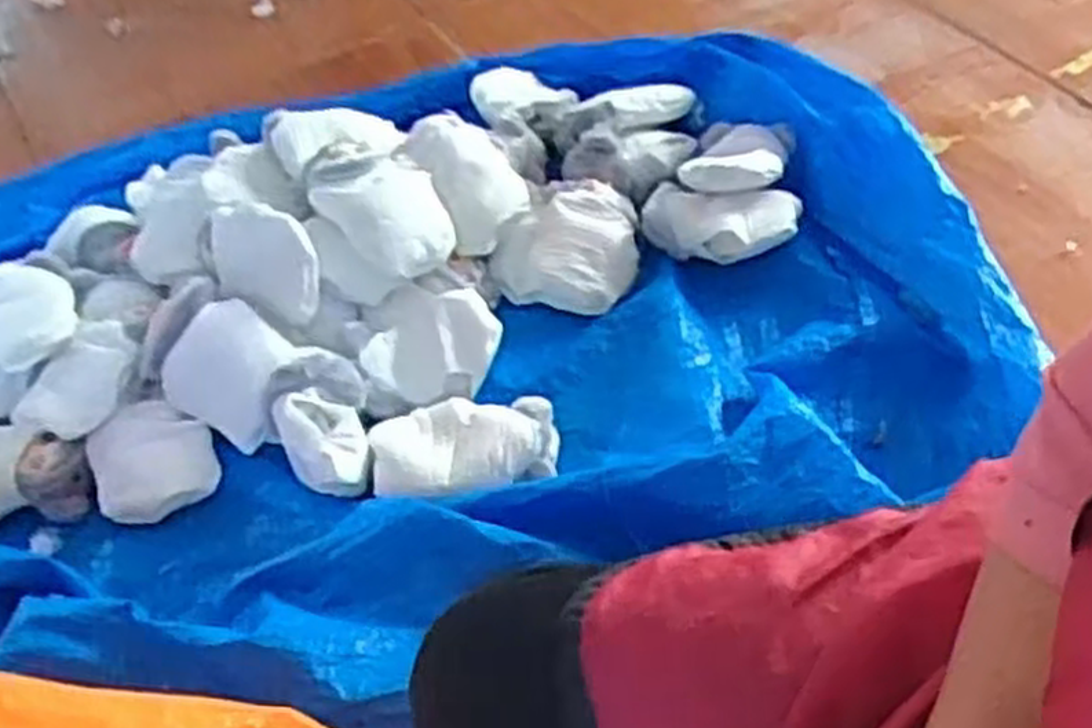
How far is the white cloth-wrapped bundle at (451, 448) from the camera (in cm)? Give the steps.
Endpoints: (371, 457), (559, 433)
Actual size ≈ 19.2 cm
Size in pixels = √((559 − 371)² + (457 − 433)²) = 190 px
Focal length ≈ 1070 px
Distance = focal length × actual size ÷ size in pixels = 1070 × 19.2 ÷ 190 = 108.1 cm
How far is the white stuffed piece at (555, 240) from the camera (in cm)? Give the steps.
Endpoints: (488, 260), (640, 260)
Actual size ≈ 17.6 cm
Size in pixels = 640 − 488 = 152 px
Distance = focal length × actual size ÷ size in pixels = 1070 × 17.6 ÷ 152 = 123.9 cm
